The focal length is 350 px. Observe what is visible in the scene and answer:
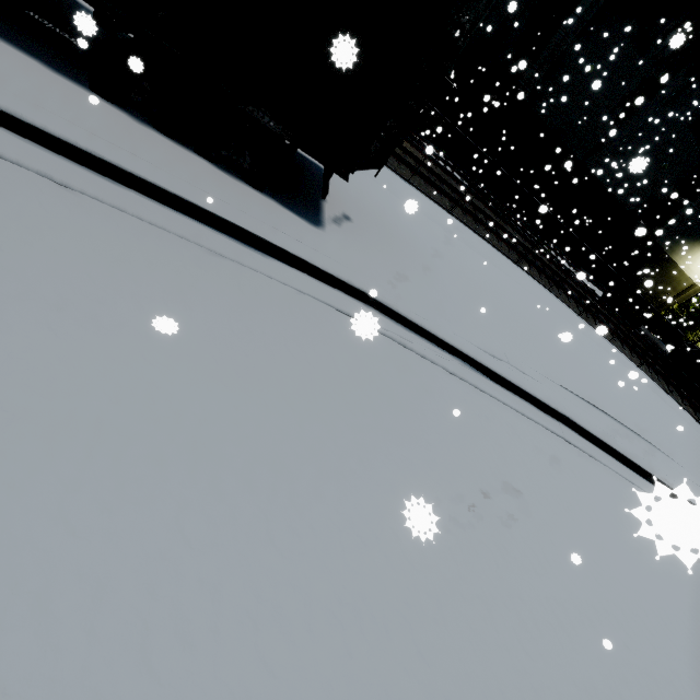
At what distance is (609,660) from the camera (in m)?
3.77

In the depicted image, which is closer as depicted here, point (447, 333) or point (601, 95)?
point (447, 333)

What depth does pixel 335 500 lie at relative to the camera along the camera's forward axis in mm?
3068

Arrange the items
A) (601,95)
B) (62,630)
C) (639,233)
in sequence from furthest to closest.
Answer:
(601,95), (639,233), (62,630)

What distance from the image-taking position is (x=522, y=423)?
604 centimetres

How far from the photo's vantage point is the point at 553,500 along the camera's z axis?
5.10m

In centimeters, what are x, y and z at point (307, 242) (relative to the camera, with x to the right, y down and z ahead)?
(-61, -157, 510)

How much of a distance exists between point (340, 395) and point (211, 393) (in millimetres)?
1412

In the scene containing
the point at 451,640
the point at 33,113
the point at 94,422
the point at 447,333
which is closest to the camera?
the point at 94,422

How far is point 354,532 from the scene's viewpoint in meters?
2.99

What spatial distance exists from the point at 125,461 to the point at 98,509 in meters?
0.31

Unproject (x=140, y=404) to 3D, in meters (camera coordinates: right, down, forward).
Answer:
(-1.57, 0.41, 2.62)

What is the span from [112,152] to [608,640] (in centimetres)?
733

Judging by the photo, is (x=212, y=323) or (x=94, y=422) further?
(x=212, y=323)

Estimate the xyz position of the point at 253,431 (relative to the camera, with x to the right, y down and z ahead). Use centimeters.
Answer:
(-83, 70, 301)

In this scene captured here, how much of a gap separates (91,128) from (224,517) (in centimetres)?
434

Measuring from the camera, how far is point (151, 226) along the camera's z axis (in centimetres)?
383

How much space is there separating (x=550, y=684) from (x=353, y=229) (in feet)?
21.0

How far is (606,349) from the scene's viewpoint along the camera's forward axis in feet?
47.3

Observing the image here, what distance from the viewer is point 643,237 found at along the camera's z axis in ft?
90.9

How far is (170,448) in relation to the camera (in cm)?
255

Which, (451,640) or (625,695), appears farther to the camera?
(625,695)

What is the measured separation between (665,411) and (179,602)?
53.2 ft
